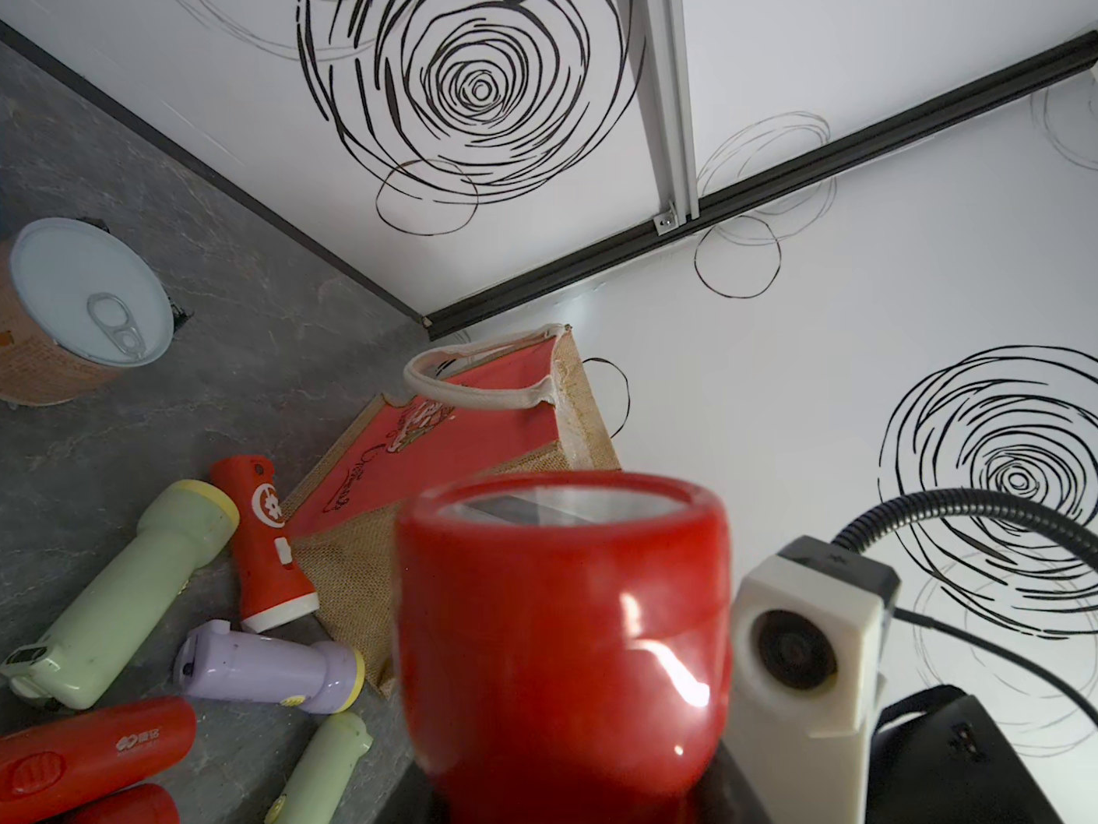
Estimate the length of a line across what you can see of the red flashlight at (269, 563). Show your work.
Real span ~ 11.3 cm
Edges: (246, 456), (282, 623)
Apparent span = sqrt((282 - 246)**2 + (623 - 456)**2) = 171 px
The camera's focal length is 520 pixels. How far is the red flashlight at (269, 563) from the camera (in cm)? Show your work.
Depth = focal length * real span / apparent span = 520 * 11.3 / 171 = 34.4 cm
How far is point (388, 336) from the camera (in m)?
0.68
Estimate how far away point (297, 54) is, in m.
0.43
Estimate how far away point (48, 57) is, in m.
0.37
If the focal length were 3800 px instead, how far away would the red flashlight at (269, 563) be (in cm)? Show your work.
Depth = focal length * real span / apparent span = 3800 * 11.3 / 171 = 251.1 cm
